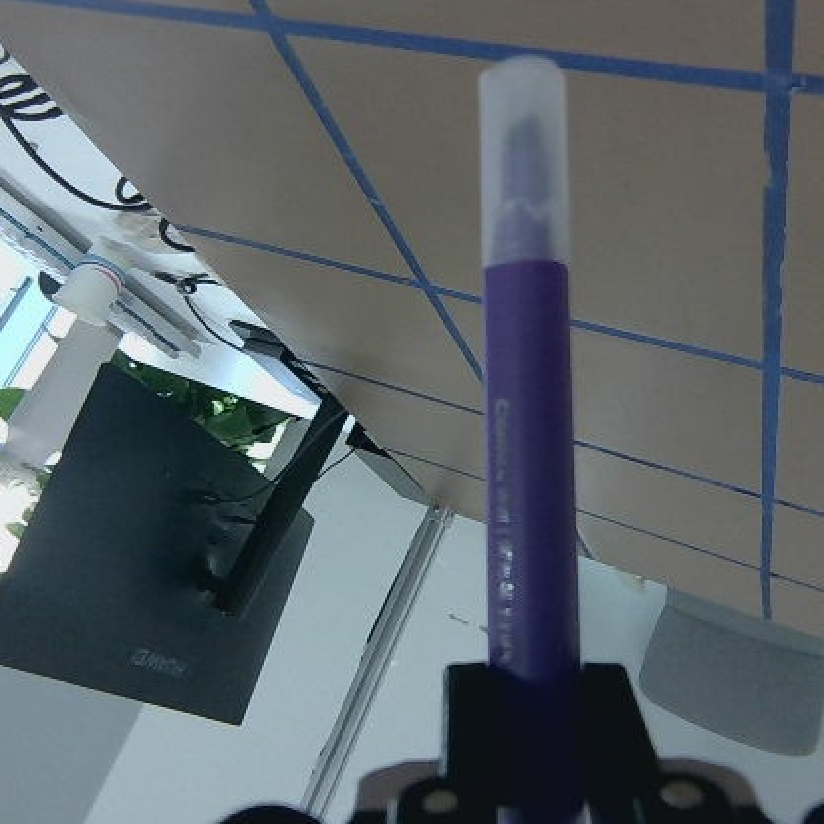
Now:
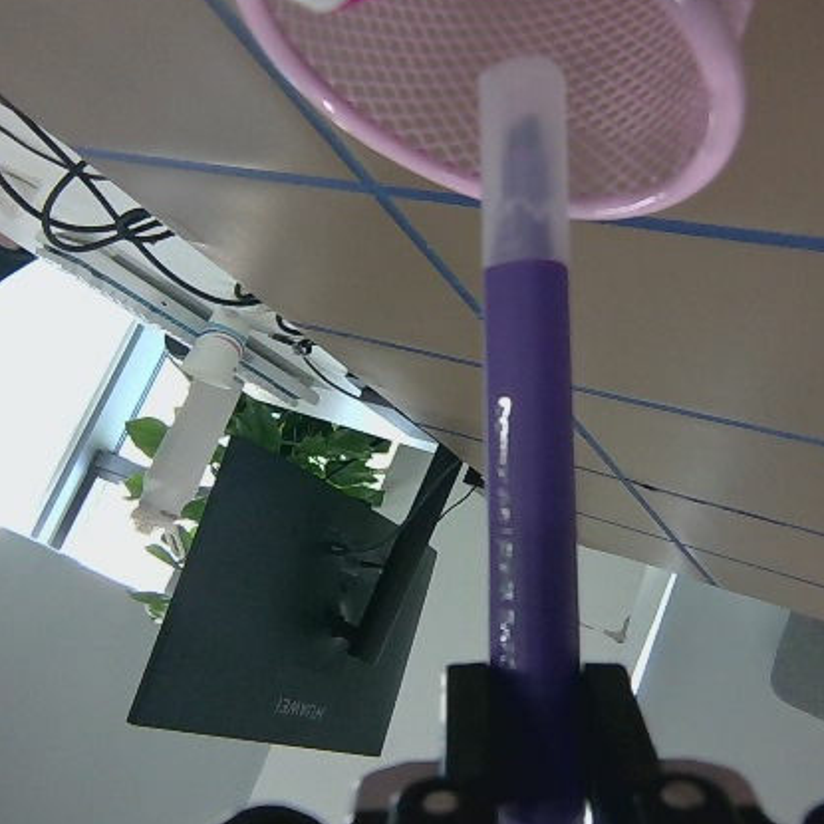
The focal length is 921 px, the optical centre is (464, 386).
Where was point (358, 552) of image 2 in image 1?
[230, 504]
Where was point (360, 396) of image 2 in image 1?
[245, 347]
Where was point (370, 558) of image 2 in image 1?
[243, 514]
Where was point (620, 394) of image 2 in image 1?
hidden
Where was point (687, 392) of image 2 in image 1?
[575, 293]
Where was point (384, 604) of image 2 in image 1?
[254, 557]
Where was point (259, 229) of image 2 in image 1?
[144, 91]
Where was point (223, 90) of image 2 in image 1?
out of view
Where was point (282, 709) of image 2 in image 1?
[137, 661]
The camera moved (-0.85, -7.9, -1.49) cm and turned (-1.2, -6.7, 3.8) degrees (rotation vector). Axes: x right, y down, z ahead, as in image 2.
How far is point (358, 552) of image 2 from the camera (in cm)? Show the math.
Same point in image 1: (230, 504)
Lens distortion: small
Without the rotation = (230, 504) rotated by (1.2, 6.7, -3.8) degrees = (350, 493)
Parallax in y = 493 - 552 = -59 px
Pixels from centre = 493 - 386 = 107 px
Depth = (focal length * move down - pixels from centre * move ahead) / parallax = (921 * (-7.9) - 107 * (-1.49)) / (-59) = (-7275.9 - (-159.43)) / (-59) = -7116.47 / (-59) = 120.6 cm
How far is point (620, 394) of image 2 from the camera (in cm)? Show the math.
Same point in image 1: hidden, so can't triangulate
Depth ≈ 62.0 cm
